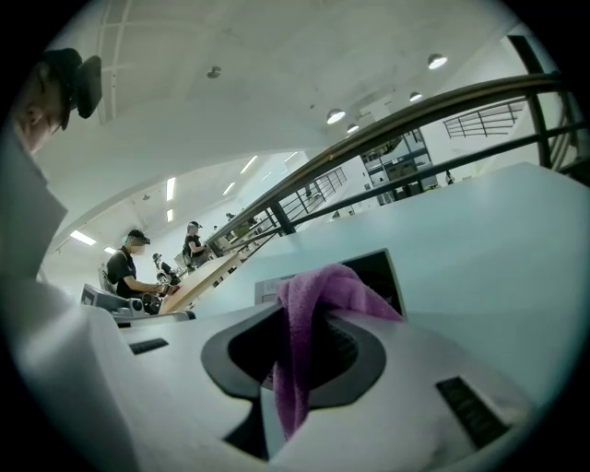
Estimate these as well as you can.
<question>If you stretched a string from the surface at (398, 206) straight to the surface at (376, 227), how long would it be? Round it.</question>
<answer>0.1m</answer>
<question>If you stretched a string from the surface at (330, 290) straight to the surface at (358, 122), how long would it be? Round it.</question>
<answer>6.2m</answer>
<question>If you stretched a string from the surface at (253, 141) straight to the surface at (321, 126), how long would it be? Round it.</question>
<answer>2.8m</answer>
